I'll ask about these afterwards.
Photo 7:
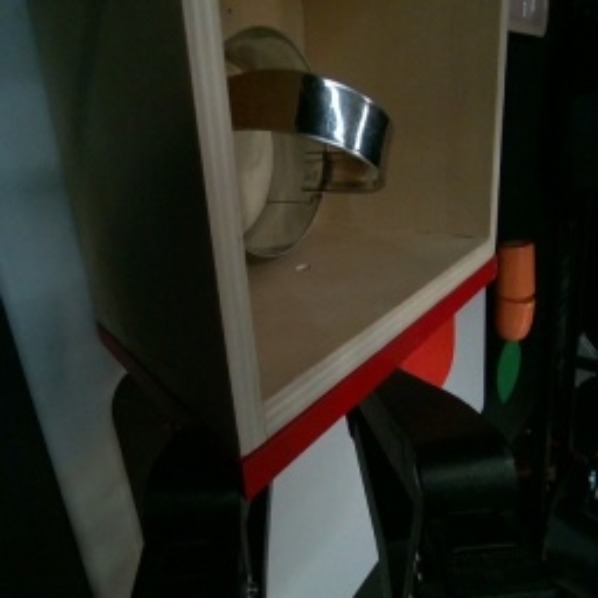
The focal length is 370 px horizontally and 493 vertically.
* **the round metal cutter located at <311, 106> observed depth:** 10.9 cm
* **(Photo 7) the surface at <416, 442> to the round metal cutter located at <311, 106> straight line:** 7.6 cm
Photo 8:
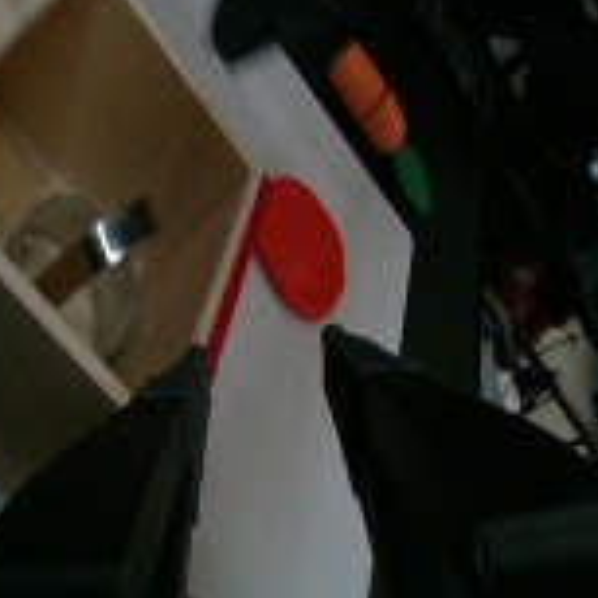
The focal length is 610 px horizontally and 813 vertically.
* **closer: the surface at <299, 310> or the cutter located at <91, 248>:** The cutter located at <91, 248>
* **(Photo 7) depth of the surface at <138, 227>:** 8.2 cm
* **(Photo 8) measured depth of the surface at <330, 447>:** 38.2 cm
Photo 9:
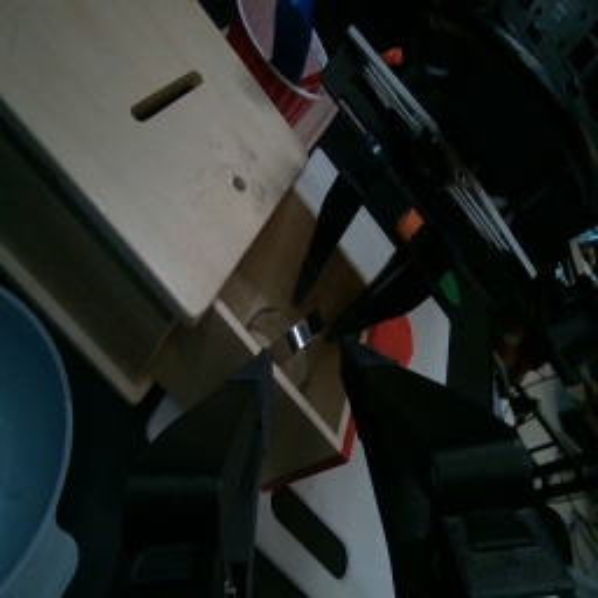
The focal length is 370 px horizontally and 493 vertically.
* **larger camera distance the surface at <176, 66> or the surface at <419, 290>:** The surface at <419, 290>
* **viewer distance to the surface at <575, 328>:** 70.5 cm
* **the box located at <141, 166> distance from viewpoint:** 17.1 cm
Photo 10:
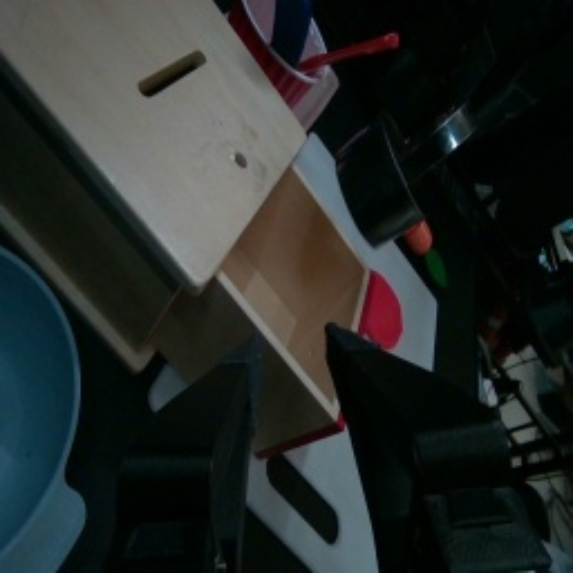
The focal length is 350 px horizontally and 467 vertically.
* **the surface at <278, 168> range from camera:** 22.3 cm
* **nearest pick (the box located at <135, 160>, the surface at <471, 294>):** The box located at <135, 160>
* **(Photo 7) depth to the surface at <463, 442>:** 7.5 cm
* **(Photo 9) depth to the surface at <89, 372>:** 22.9 cm
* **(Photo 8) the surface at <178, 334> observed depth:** 22.4 cm
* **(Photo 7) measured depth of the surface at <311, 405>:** 8.1 cm
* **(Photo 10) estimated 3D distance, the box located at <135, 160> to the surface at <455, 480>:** 15.8 cm
